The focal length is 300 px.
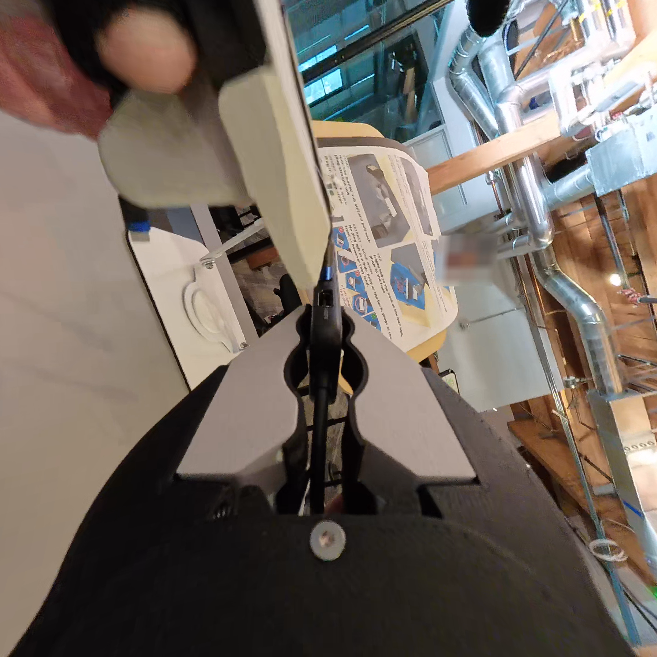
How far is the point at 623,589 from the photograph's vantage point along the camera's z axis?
4188 mm

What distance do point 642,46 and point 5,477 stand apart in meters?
3.089

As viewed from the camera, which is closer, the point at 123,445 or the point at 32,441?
the point at 32,441

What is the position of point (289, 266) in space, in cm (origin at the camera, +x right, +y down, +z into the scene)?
(-1.3, -2.0, 9.6)

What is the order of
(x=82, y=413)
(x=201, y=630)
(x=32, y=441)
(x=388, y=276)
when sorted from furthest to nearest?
1. (x=388, y=276)
2. (x=82, y=413)
3. (x=32, y=441)
4. (x=201, y=630)

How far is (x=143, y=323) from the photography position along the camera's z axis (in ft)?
0.986

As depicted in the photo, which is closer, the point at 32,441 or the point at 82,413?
the point at 32,441

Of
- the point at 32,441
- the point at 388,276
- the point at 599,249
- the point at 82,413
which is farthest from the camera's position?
the point at 599,249

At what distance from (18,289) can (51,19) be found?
202mm

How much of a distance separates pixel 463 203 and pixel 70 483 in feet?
13.891

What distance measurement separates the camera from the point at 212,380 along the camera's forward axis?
88 millimetres

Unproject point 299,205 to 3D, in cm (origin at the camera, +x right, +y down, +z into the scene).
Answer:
(-0.8, -3.5, 8.5)

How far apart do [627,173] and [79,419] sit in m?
2.663

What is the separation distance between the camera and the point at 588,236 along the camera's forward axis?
11.148 feet

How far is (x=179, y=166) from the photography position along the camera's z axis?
0.276 ft

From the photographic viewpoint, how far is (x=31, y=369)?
196 millimetres

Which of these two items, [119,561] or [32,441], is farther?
[32,441]

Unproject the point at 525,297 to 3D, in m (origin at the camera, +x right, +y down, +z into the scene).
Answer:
(2.628, -0.418, 3.978)

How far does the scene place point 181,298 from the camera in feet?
1.209

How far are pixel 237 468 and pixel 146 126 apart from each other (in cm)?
9.2

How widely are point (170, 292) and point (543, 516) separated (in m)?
0.384

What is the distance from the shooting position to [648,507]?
2.719 meters

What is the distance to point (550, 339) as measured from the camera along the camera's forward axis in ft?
11.876
